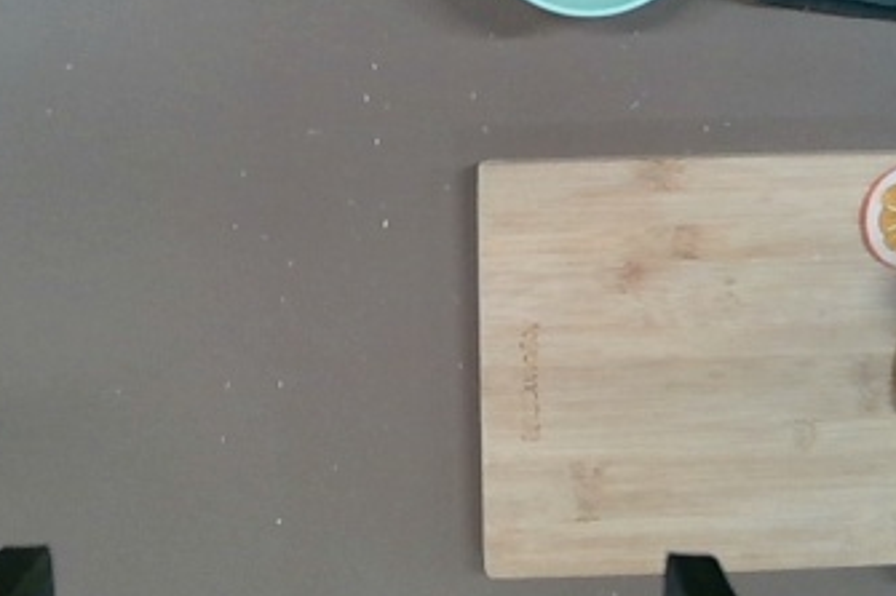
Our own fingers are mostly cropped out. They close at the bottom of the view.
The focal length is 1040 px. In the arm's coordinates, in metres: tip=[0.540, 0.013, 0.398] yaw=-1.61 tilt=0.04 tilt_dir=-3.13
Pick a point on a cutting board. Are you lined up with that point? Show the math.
Cutting board: at (688, 316)
Spot straight below the gripper: (407, 200)
Error right in the picture ≈ 0.150 m
Error up in the picture ≈ -0.064 m
Picture right, in the arm's axes = (cos(yaw), sin(yaw)) = (cos(-1.61), sin(-1.61)) = (-0.039, -0.999)
Picture up, in the arm's axes = (-sin(yaw), cos(yaw)) = (0.999, -0.039)
Move = error right × picture right + error up × picture up = 0.150 × (-0.039, -0.999) + (-0.064) × (0.999, -0.039) = (-0.070, -0.147) m
Target = tip + move = (0.540, 0.013) + (-0.070, -0.147) = (0.470, -0.134) m
Distance to move = √((-0.070)² + (-0.147)²) = 0.163 m
Lined up (within 0.02 m)? 0.163 ≥ 0.02, so no
